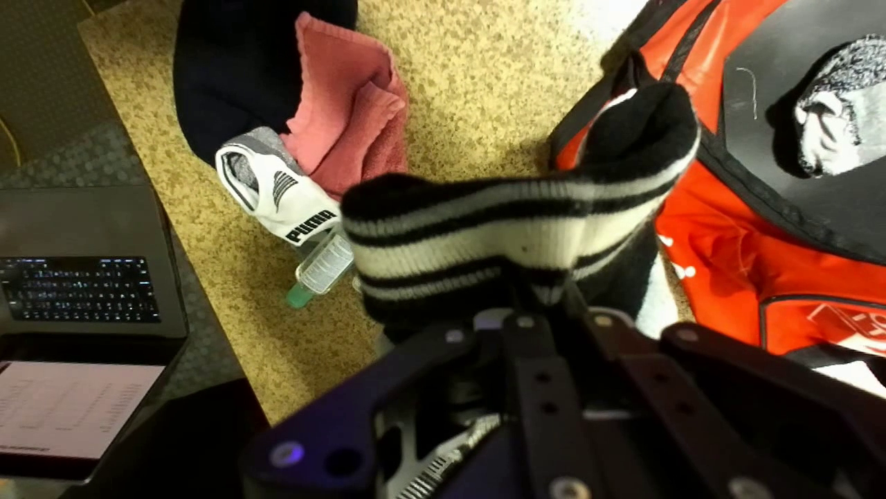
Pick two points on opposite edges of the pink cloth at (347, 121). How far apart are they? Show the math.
Physical size ≈ 14.9 cm
Edge pixels: (337, 199), (359, 33)
Size in pixels = √((359 − 337)² + (199 − 33)²) = 167 px
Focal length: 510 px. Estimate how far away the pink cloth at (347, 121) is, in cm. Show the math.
Distance = focal length × physical size / size in pixels = 510 × 14.9 / 167 = 45.5 cm
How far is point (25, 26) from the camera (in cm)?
144.0
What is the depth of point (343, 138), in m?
0.465
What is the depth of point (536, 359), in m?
0.105
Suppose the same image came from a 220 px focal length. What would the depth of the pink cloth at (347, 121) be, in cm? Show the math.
Distance = focal length × physical size / size in pixels = 220 × 14.9 / 167 = 19.6 cm
